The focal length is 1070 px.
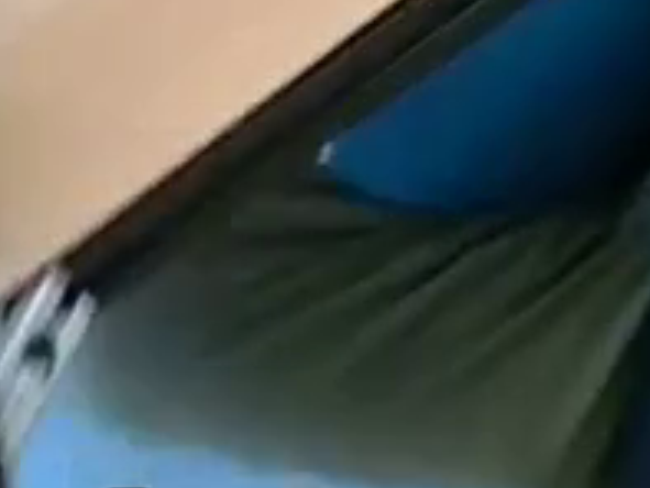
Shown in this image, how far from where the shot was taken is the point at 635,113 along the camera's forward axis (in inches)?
22.93

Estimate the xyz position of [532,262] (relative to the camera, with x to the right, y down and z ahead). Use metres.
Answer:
(0.106, 0.011, 0.592)

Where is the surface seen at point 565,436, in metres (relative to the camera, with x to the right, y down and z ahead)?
(0.128, 0.106, 0.601)

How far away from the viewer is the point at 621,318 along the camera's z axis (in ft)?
1.915

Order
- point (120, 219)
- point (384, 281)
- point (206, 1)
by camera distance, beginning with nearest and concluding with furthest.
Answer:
point (206, 1) < point (120, 219) < point (384, 281)

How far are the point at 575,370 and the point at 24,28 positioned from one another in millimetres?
413

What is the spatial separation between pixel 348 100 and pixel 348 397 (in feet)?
1.106

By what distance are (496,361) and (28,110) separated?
0.382 m

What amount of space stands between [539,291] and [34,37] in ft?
1.283

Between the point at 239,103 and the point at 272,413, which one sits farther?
the point at 272,413

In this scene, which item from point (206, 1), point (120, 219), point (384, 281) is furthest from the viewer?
point (384, 281)

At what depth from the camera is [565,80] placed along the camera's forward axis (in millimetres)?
558

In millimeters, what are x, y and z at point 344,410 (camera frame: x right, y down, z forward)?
(10, 93, 599)

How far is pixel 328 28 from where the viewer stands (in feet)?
0.889

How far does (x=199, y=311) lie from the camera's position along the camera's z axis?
58.4cm

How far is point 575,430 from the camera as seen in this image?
59.9 cm

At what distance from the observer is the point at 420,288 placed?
0.590m

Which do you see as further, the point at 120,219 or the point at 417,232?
the point at 417,232

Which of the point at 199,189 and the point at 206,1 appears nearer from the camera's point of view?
the point at 206,1

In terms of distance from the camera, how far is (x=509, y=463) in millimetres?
609

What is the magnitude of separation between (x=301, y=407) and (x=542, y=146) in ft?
0.607

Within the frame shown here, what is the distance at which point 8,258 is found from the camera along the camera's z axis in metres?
0.275
